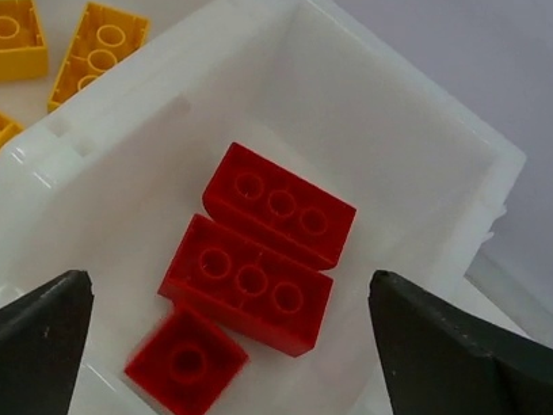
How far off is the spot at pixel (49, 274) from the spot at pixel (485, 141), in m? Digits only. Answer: 0.185
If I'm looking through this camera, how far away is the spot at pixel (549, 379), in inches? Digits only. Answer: 3.0
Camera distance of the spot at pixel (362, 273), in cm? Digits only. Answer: 25.9
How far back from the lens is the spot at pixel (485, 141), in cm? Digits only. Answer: 23.3
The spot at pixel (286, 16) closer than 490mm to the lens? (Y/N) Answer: Y
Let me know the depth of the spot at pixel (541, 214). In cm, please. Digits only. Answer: 26.4
